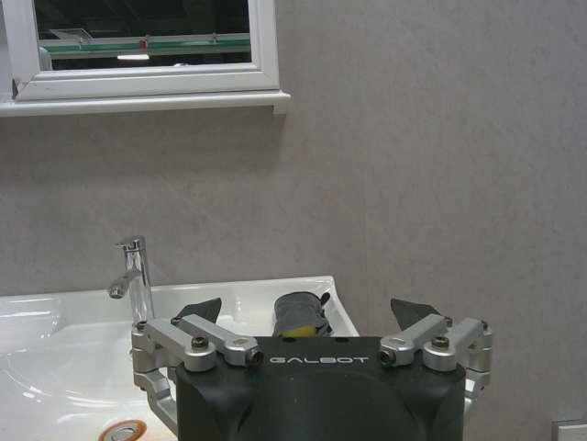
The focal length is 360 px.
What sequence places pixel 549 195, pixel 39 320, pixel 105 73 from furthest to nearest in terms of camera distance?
1. pixel 549 195
2. pixel 39 320
3. pixel 105 73

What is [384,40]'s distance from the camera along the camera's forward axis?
780 mm

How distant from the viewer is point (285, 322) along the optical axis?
24.84 inches

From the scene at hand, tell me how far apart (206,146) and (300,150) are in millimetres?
204

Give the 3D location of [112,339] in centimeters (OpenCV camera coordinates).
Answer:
(-34.6, 22.8, 69.5)

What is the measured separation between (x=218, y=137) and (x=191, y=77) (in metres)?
0.15

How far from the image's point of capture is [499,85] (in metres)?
0.81

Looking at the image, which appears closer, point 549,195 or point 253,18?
point 253,18

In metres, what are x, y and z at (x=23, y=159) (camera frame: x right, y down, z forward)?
(-0.567, -0.135, 0.755)

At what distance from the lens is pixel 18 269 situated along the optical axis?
77.6cm

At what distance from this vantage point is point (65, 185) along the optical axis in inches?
30.13

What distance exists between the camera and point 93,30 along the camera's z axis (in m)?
0.67

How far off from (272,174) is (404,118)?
1.047 feet

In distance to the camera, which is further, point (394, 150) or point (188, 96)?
point (394, 150)

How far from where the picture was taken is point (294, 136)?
787mm

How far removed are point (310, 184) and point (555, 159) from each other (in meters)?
0.58

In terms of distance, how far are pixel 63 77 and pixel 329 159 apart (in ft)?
1.76

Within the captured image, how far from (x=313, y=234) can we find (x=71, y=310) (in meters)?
0.55

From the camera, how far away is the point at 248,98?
0.66 meters

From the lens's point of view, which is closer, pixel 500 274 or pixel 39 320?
pixel 39 320

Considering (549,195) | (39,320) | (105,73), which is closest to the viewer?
(105,73)

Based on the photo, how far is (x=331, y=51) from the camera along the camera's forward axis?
77.5 cm

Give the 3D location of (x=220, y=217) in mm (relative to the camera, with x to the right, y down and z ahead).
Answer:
(-153, -13, 793)
